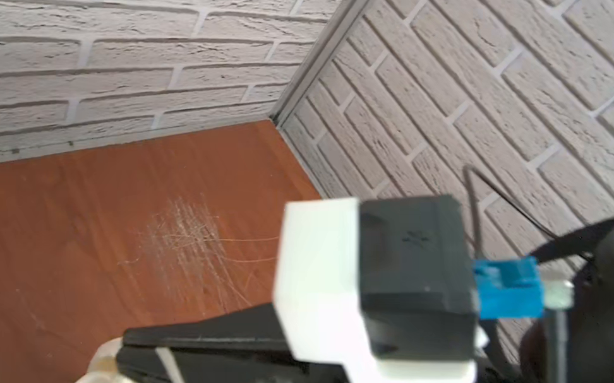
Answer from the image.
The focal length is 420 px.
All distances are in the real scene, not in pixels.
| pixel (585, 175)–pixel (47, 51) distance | 661 millimeters |
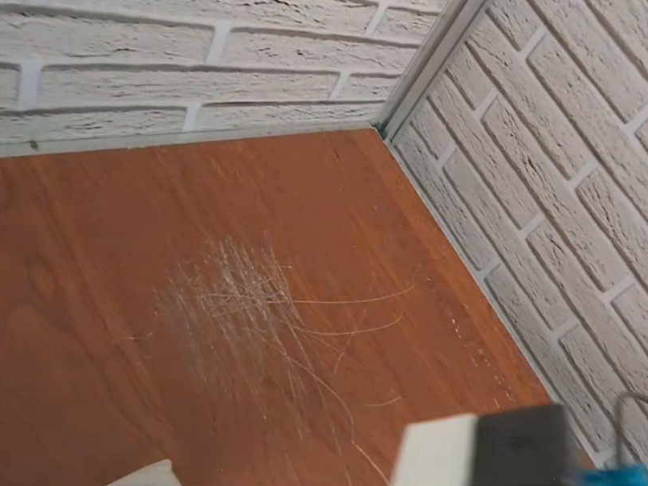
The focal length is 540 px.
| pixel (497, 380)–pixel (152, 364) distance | 341 millimeters |
